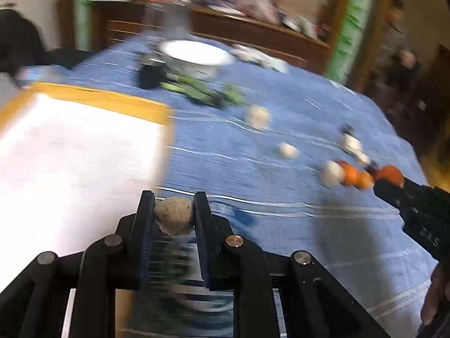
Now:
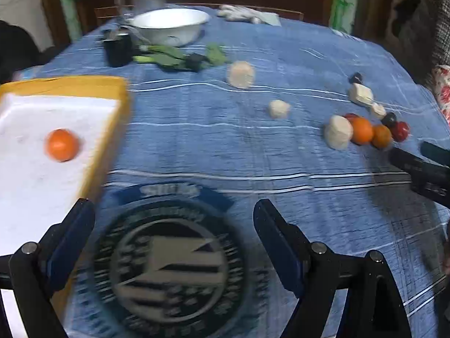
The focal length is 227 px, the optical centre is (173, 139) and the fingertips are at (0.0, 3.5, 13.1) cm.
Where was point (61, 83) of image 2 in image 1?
[99, 95]
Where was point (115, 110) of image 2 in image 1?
[159, 134]
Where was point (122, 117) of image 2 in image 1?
[166, 141]
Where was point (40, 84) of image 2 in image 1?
[76, 91]
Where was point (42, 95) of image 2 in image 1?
[78, 103]
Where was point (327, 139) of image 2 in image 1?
[322, 179]
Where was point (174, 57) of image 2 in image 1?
[201, 91]
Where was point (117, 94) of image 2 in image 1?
[159, 119]
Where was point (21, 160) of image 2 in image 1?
[58, 164]
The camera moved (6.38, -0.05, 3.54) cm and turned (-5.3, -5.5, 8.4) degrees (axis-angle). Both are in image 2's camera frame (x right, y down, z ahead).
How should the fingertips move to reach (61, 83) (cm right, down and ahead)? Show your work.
Same point in image 1: (99, 95)
Lens distortion: too large to triangulate
Depth ≈ 25.5 cm
Right of the camera ≈ -14.2 cm
Down from the camera ≈ -7.1 cm
Offset = (right, down, depth) − fingertips = (-14.2, -7.1, 25.5) − (0.0, 3.5, 13.1) = (-14.2, -10.6, 12.4) cm
Between the fingers? no
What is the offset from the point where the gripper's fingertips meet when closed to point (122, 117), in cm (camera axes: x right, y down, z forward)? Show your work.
Same point in image 1: (166, 141)
Lens distortion: small
Without the rotation = (166, 141) rotated by (5.3, 5.5, -8.4) degrees = (187, 119)
Shift in x = 187 − 122 = 65 px
Pixels from centre = 187 − 173 = 14 px
Depth = (focal length × move right − pixels from centre × move ahead) / shift = (227 × 6.38 − 14 × 3.54) / 65 = (1448.26 − 49.56) / 65 = 1398.7 / 65 = 21.5 cm
Right of the camera ≈ -5.0 cm
Down from the camera ≈ -2.1 cm
Offset = (right, down, depth) − fingertips = (-5.0, -2.1, 21.5) − (0.0, 3.5, 13.1) = (-5.0, -5.6, 8.4) cm
Between the fingers? no
